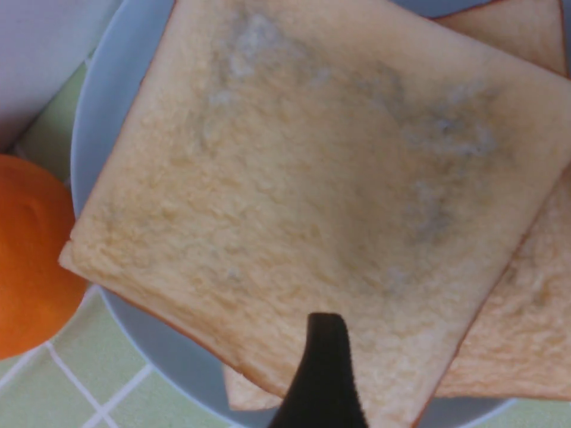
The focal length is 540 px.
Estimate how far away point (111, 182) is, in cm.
15.1
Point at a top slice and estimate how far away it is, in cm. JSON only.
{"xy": [322, 179], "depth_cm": 14.5}
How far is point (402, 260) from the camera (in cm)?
14.0
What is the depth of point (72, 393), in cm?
22.8
